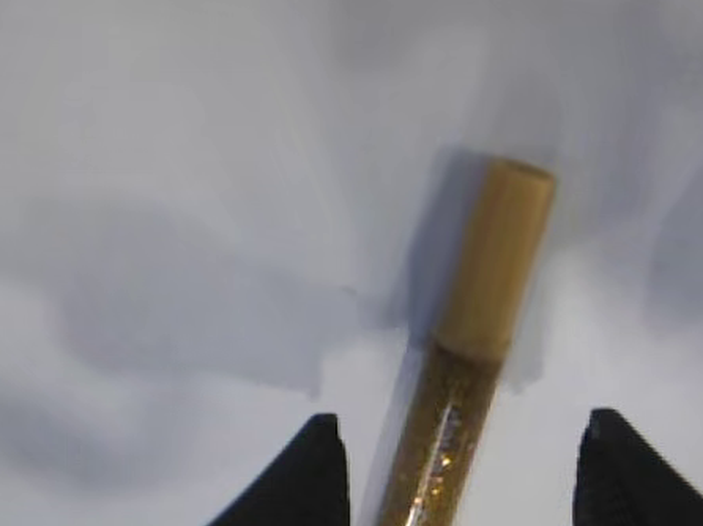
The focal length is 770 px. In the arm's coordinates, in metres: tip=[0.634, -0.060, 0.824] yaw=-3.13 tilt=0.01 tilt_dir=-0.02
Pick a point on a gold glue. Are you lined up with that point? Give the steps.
Gold glue: at (448, 460)
Where the gripper would land: (456, 378)
Gap right in the image ≈ -0.001 m
Gap up in the image ≈ -0.017 m
Image right, in the arm's axes = (cos(yaw), sin(yaw)) = (cos(-3.13), sin(-3.13)) = (-1.000, -0.012)
Image up, in the arm's axes = (-sin(yaw), cos(yaw)) = (0.012, -1.000)
Move = gap right * image right + gap up * image up = -0.001 * (-1.000, -0.012) + (-0.017) * (0.012, -1.000) = (0.001, 0.017) m
Goal = tip + move = (0.634, -0.060) + (0.001, 0.017) = (0.635, -0.043) m
Distance to move = sqrt(0.001^2 + 0.017^2) = 0.017 m
Lined up (within 0.02 m)? 0.017 < 0.02, so yes
